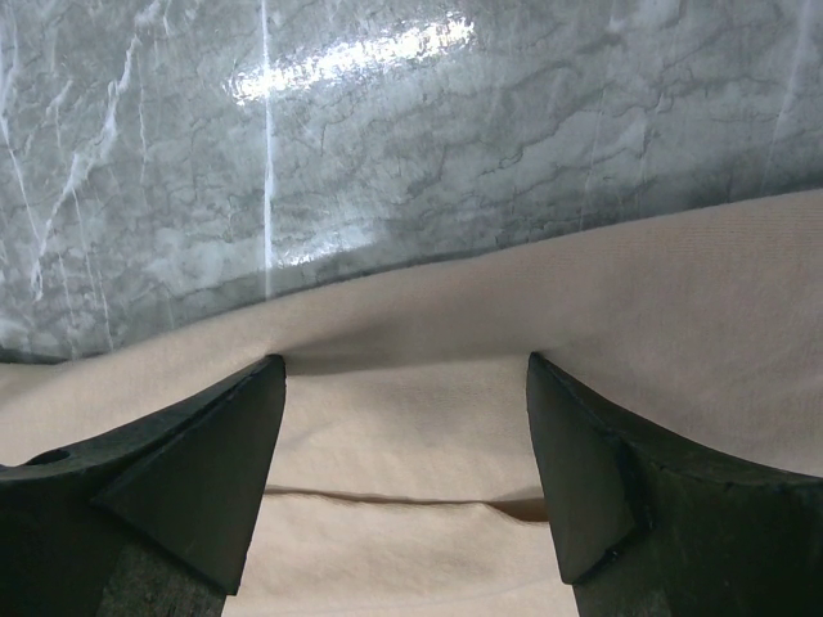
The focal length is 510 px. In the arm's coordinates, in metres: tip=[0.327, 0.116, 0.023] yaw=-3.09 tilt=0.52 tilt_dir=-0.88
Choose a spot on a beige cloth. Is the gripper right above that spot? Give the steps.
Beige cloth: at (684, 315)
Spot straight below the gripper: (416, 350)
Offset right in the image: about 0.072 m
Offset up in the image: about 0.023 m
Image right, in the arm's axes = (cos(yaw), sin(yaw)) = (cos(-3.09), sin(-3.09)) = (-0.999, -0.052)
Image up, in the arm's axes = (-sin(yaw), cos(yaw)) = (0.052, -0.999)
Move = offset right * image right + offset up * image up = 0.072 * (-0.999, -0.052) + 0.023 * (0.052, -0.999) = (-0.071, -0.027) m
Target = tip + move = (0.327, 0.116) + (-0.071, -0.027) = (0.256, 0.089) m
Length of the move = sqrt((-0.071)^2 + (-0.027)^2) = 0.076 m
Lined up (within 0.02 m)? 0.076 >= 0.02, so no
